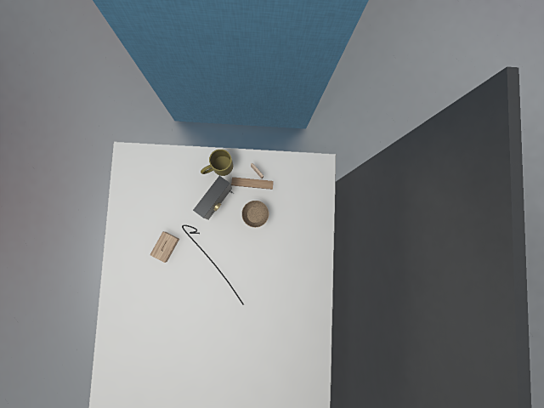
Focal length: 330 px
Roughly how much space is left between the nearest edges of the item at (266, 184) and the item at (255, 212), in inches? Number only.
1.8

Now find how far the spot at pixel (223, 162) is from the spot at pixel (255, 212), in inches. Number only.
7.3

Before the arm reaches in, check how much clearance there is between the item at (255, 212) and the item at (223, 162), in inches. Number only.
4.4

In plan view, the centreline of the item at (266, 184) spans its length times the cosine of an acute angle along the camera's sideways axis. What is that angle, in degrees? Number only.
5

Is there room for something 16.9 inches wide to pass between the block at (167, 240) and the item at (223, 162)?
no

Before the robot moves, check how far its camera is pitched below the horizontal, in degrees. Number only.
83

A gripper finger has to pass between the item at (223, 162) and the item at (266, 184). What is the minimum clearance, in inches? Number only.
0.6

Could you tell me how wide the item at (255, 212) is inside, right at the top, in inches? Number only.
3.1

